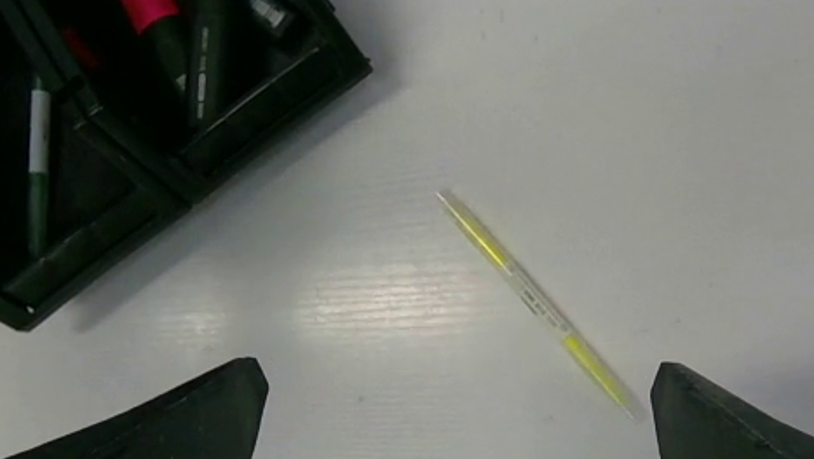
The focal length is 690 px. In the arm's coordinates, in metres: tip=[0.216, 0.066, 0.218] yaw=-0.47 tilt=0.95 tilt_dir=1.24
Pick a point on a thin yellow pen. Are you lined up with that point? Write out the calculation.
Thin yellow pen: pixel (513, 273)
Where the gripper would land if it went straight down: (548, 355)
Error right in the image ≈ -0.018 m
Error up in the image ≈ 0.042 m
Image right, in the arm's axes = (cos(yaw), sin(yaw)) = (cos(-0.47), sin(-0.47)) = (0.892, -0.453)
Image up, in the arm's axes = (-sin(yaw), cos(yaw)) = (0.453, 0.892)
Move = error right × image right + error up × image up = -0.018 × (0.892, -0.453) + 0.042 × (0.453, 0.892) = (0.003, 0.046) m
Target = tip + move = (0.216, 0.066) + (0.003, 0.046) = (0.219, 0.112) m
Distance to move = √(0.003² + 0.046²) = 0.046 m
Lined up (within 0.02 m)? 0.046 ≥ 0.02, so no
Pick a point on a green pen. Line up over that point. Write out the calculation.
Green pen: pixel (40, 177)
Where the gripper would land if it went straight down: (548, 355)
Error right in the image ≈ -0.292 m
Error up in the image ≈ 0.100 m
Image right, in the arm's axes = (cos(yaw), sin(yaw)) = (cos(-0.47), sin(-0.47)) = (0.892, -0.453)
Image up, in the arm's axes = (-sin(yaw), cos(yaw)) = (0.453, 0.892)
Move = error right × image right + error up × image up = -0.292 × (0.892, -0.453) + 0.100 × (0.453, 0.892) = (-0.215, 0.221) m
Target = tip + move = (0.216, 0.066) + (-0.215, 0.221) = (0.001, 0.287) m
Distance to move = √((-0.215)² + 0.221²) = 0.308 m
Lined up before moving (within 0.02 m)? 0.308 ≥ 0.02, so no
